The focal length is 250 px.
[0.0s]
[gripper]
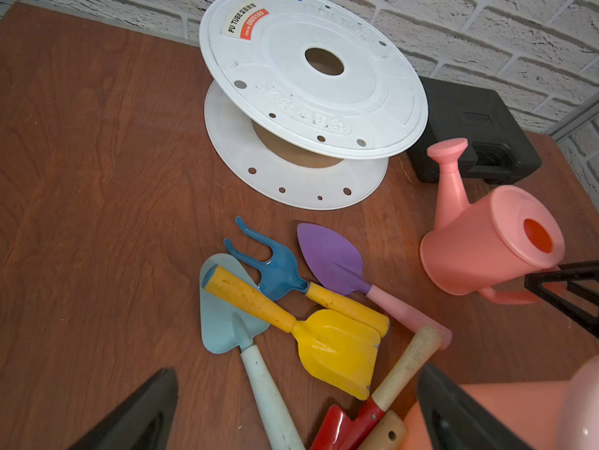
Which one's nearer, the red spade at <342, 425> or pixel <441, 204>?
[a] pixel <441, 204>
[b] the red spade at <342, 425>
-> b
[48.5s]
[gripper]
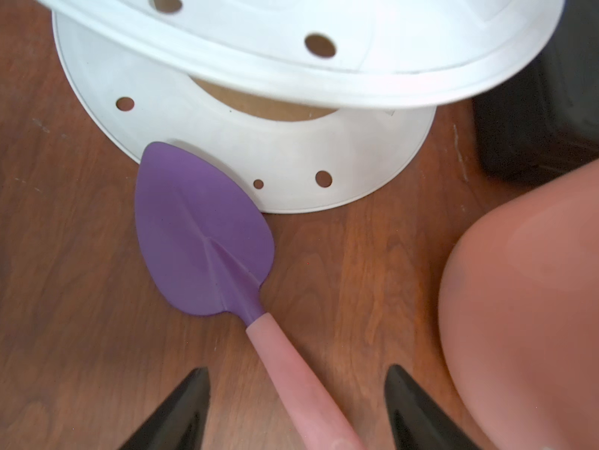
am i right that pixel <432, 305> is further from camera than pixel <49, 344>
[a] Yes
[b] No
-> a
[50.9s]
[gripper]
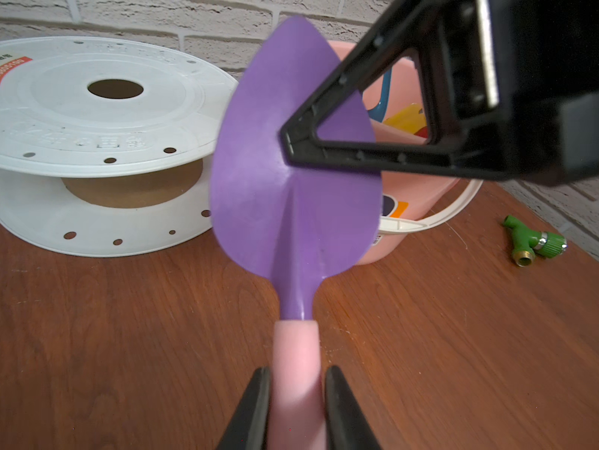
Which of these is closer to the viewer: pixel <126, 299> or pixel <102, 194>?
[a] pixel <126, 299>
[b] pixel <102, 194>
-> a
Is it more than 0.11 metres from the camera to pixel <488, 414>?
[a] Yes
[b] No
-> a
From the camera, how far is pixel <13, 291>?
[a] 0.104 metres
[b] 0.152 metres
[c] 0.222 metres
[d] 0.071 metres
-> c
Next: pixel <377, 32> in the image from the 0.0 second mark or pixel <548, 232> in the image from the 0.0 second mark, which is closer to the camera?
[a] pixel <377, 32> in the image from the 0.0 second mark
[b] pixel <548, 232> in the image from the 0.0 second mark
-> b
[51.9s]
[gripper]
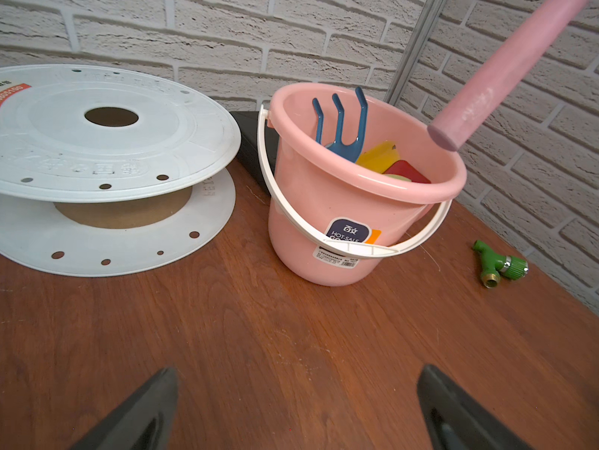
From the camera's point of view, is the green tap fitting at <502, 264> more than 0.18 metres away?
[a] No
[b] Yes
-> b
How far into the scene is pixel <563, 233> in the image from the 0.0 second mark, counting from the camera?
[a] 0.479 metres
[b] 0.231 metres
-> a
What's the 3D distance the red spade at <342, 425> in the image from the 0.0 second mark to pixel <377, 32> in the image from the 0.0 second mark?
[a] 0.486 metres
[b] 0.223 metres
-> a
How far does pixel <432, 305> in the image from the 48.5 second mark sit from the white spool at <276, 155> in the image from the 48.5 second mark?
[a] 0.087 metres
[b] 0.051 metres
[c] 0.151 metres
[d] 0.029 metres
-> c
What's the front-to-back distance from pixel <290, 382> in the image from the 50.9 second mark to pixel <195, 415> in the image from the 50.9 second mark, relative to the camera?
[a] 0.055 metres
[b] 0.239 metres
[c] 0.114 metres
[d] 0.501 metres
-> c
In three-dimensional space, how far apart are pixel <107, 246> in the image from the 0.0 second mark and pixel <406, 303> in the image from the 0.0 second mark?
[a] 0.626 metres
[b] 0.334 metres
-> b
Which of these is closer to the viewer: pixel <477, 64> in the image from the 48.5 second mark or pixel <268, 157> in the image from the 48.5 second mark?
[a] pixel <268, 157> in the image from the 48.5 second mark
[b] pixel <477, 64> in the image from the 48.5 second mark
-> b
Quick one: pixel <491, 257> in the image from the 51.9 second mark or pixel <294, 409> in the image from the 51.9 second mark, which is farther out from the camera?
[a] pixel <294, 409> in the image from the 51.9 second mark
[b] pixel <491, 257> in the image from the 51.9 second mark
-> b
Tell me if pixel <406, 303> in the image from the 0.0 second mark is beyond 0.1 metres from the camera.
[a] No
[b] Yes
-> b
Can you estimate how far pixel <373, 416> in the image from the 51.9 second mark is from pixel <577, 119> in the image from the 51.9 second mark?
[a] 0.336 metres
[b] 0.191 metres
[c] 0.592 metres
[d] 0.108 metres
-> c
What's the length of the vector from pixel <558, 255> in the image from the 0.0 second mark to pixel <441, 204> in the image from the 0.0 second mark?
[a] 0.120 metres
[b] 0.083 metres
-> a
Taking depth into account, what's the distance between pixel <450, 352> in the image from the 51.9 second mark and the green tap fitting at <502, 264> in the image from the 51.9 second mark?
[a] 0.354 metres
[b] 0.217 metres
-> b
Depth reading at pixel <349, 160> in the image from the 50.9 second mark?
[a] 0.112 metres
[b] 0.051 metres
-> a
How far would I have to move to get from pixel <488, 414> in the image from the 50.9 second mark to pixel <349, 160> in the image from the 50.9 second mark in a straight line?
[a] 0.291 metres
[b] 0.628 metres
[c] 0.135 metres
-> a
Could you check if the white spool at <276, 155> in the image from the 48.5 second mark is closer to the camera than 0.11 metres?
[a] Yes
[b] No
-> b
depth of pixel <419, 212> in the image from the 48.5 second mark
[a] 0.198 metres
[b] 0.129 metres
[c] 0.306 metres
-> a
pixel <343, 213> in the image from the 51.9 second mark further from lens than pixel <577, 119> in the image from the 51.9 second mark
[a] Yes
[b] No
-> b
